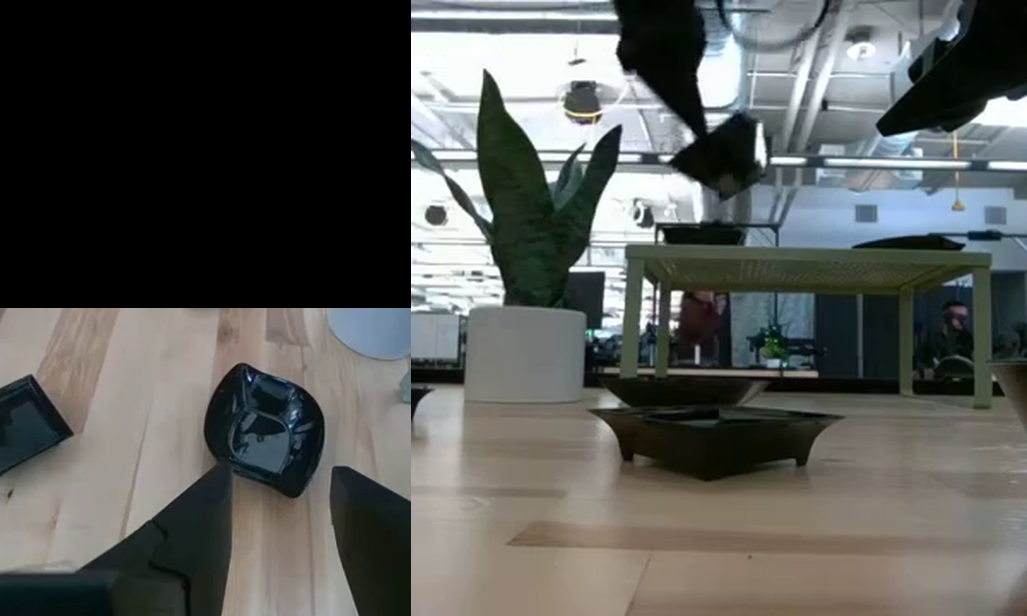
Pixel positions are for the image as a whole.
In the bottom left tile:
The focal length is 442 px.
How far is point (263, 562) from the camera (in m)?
0.282
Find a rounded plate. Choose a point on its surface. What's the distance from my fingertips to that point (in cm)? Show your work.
Where the fingertips would meet: pixel (284, 486), depth ≈ 10.9 cm
Rounded plate: pixel (267, 428), depth ≈ 31.6 cm
Forward = object depth - fingertip depth = 31.6 - 10.9 = 20.7 cm
Right of the fingertips ≈ 0.8 cm
Down from the fingertips ≈ -0.6 cm
Straight-line distance = sqrt(forward^2 + right^2 + down^2) = sqrt(20.7^2 + 0.8^2 + (-0.6)^2) = 20.7 cm
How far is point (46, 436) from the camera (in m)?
0.298
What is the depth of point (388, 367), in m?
0.395
